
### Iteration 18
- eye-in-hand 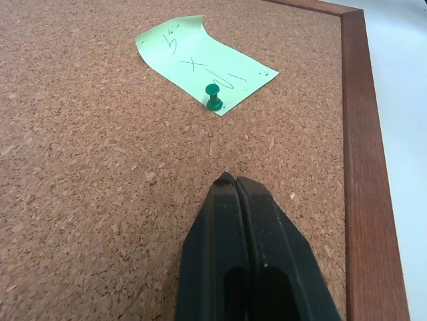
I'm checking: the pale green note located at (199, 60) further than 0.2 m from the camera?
No.
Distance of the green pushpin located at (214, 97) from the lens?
Approx. 0.129 m.

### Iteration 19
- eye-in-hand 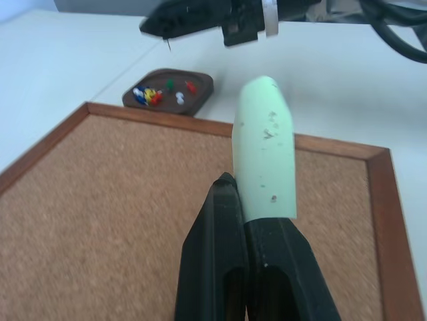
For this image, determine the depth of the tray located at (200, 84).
Approx. 0.309 m.
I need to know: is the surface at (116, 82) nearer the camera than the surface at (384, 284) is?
No.
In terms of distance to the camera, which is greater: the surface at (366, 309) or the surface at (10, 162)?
The surface at (10, 162).
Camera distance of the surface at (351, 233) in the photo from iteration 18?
Approx. 0.097 m.
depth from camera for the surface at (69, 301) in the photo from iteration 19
Approx. 0.138 m.

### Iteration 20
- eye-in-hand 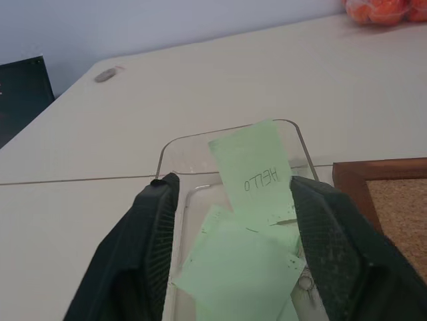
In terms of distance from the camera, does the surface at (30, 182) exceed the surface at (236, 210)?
Yes.
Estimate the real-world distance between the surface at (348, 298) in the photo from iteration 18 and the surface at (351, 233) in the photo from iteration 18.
Approx. 0.023 m.
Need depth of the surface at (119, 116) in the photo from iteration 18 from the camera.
Approx. 0.125 m.
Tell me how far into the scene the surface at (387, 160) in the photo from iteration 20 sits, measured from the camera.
Approx. 0.200 m.
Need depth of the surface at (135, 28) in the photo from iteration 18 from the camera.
Approx. 0.176 m.
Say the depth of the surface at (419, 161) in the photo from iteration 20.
Approx. 0.191 m.
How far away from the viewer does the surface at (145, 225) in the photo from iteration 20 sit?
Approx. 0.068 m.
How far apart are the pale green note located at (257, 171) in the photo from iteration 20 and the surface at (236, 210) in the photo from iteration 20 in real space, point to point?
Approx. 0.034 m.
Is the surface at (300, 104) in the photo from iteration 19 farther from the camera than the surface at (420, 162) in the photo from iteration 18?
Yes.
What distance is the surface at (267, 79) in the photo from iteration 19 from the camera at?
Approx. 0.099 m.
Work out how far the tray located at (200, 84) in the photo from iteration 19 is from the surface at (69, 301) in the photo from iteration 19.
Approx. 0.246 m.
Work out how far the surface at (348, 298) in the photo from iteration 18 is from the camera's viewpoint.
Approx. 0.084 m.
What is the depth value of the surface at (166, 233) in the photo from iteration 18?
Approx. 0.093 m.
